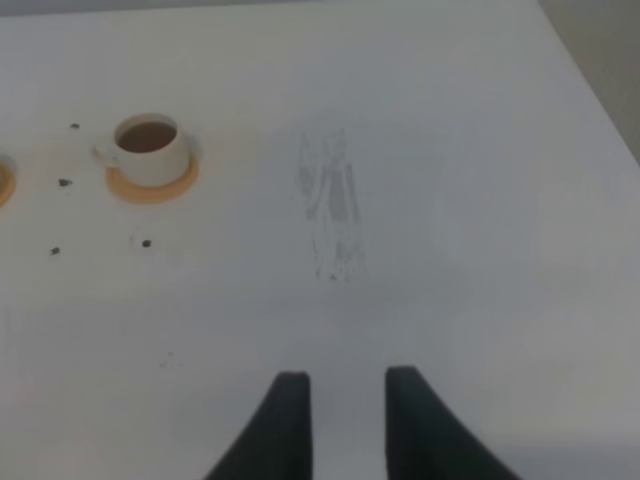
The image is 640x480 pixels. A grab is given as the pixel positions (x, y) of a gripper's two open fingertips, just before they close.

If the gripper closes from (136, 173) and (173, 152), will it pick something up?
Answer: No

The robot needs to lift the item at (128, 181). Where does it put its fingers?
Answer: [[101, 178], [204, 145]]

